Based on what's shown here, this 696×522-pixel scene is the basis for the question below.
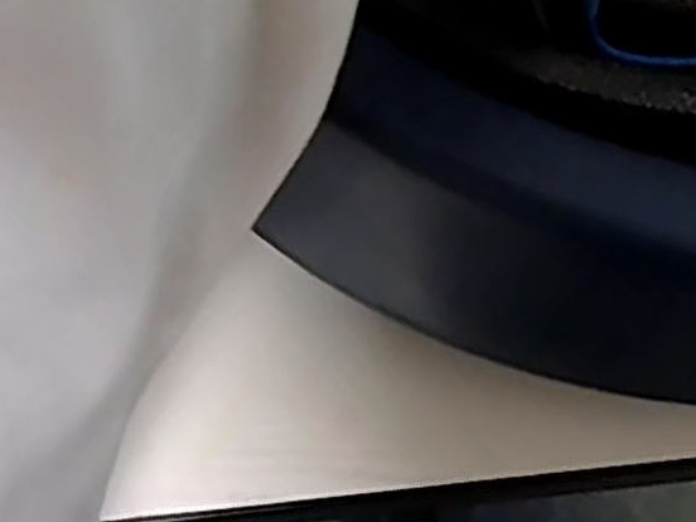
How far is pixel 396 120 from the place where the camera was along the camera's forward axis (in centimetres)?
14.6

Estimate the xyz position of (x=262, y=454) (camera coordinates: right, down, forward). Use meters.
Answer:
(-0.020, 0.045, 0.214)

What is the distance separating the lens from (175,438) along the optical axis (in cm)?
21.1

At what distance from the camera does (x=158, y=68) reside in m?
0.080

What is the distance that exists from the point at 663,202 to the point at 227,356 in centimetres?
11.2

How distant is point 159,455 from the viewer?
207 mm

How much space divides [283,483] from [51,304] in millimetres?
141

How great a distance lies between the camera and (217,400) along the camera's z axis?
217mm

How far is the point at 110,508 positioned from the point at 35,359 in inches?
5.08

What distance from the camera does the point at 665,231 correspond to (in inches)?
5.74

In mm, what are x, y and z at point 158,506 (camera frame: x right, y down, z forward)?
(-42, 55, 201)

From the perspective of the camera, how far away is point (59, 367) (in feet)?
0.262

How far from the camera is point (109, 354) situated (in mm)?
86

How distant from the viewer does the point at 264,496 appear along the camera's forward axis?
8.19 inches

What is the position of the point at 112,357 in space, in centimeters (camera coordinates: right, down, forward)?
(-2.3, 0.9, 8.6)
